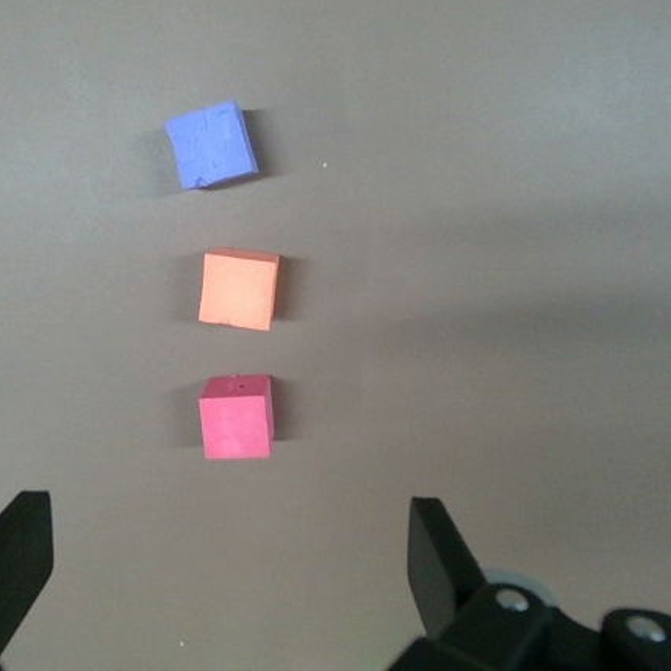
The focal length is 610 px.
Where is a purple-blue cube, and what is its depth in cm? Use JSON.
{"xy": [210, 139], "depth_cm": 49.9}
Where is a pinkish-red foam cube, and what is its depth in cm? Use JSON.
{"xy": [235, 404], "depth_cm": 54.2}
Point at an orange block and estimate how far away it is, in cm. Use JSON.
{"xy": [238, 279], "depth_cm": 52.1}
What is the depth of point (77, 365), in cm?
60.7
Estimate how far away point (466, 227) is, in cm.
55.6
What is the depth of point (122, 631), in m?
0.664
